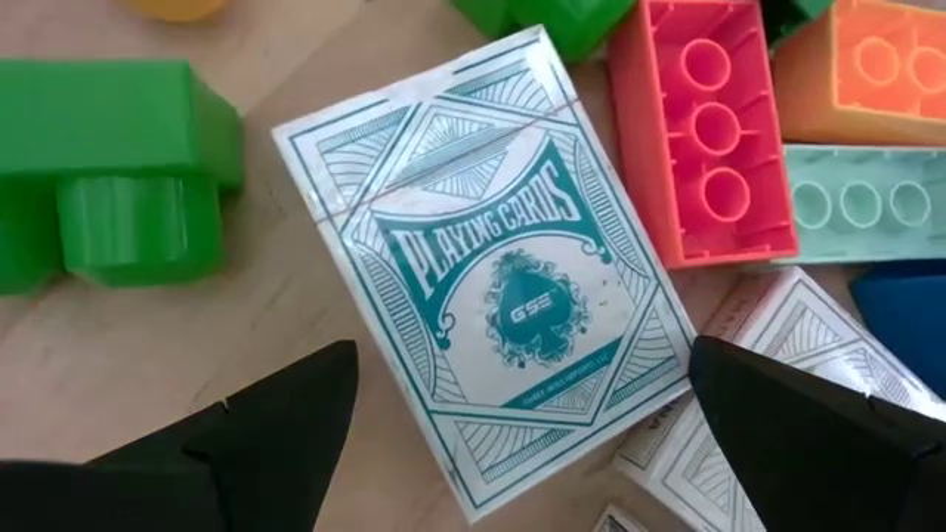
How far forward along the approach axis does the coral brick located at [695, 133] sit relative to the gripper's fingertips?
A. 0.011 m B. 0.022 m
B. 0.022 m
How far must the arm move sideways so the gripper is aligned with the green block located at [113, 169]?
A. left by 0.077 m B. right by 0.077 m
A. left by 0.077 m
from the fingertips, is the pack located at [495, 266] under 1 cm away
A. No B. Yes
A. No
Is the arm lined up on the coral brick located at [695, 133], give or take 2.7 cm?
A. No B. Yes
A. No
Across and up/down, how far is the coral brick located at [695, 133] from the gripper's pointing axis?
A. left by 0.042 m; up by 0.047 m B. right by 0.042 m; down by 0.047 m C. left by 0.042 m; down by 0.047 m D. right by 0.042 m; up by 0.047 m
D. right by 0.042 m; up by 0.047 m
